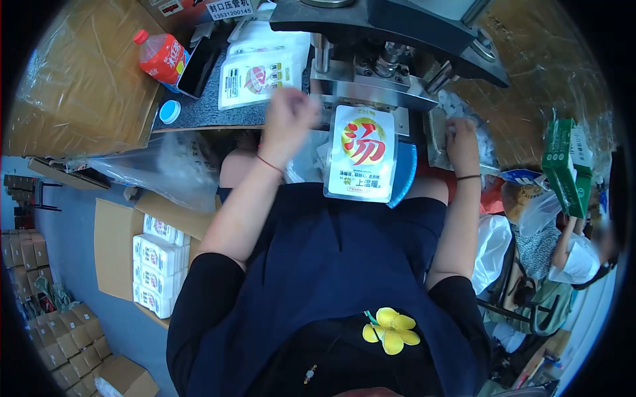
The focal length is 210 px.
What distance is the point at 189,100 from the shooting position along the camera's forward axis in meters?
0.390

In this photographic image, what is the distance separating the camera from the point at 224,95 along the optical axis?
14.94 inches

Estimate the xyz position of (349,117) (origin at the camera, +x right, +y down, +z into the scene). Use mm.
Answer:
(66, -147, 345)

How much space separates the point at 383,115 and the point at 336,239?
0.791 feet

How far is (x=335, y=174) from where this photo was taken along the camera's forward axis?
35.2cm

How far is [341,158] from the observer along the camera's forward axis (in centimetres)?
34.7

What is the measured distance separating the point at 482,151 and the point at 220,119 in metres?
0.603

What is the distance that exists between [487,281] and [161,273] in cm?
157.5

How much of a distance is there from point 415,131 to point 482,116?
6.88 inches

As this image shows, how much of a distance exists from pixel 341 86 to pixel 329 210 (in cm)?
25.8

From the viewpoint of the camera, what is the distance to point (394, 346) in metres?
0.180

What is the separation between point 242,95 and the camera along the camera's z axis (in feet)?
1.262

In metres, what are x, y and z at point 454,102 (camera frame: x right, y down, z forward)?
(0.336, -0.228, 0.358)

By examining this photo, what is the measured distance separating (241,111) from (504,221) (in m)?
1.111

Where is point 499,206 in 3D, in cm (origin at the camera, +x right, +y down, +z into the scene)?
(72.7, 3.1, 54.8)

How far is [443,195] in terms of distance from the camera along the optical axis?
0.531 m

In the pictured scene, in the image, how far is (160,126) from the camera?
0.393 m

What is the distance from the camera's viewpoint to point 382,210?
48.2cm
